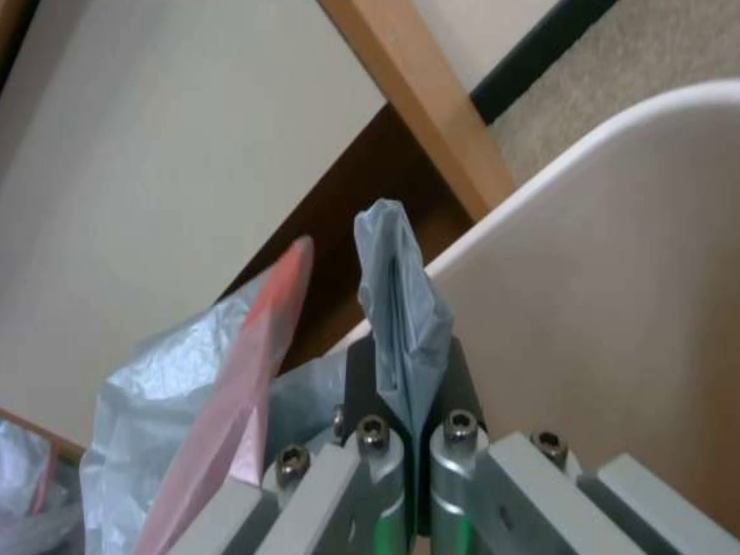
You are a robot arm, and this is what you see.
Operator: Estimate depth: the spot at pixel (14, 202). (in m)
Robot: ~0.260 m
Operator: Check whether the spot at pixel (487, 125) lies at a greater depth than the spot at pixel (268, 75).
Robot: yes
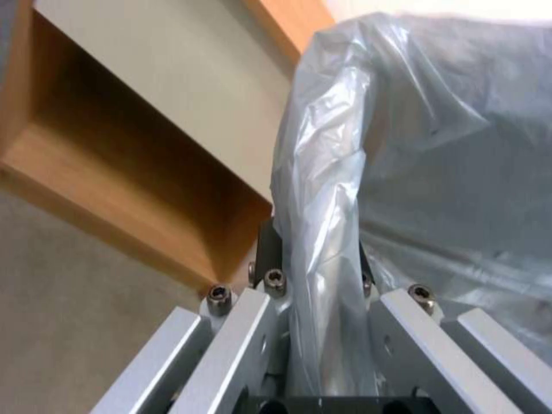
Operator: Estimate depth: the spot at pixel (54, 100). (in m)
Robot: ~0.473 m
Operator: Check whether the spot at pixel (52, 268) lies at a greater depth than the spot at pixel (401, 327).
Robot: yes
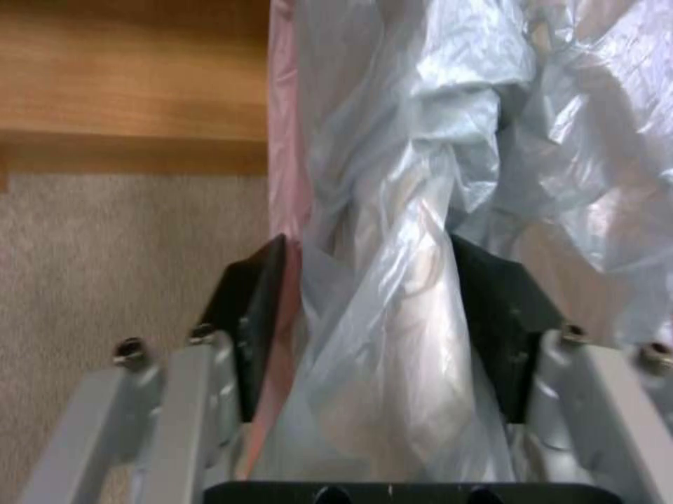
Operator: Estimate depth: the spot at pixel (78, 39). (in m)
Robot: ~0.271 m
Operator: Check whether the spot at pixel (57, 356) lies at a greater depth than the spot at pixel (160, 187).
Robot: no
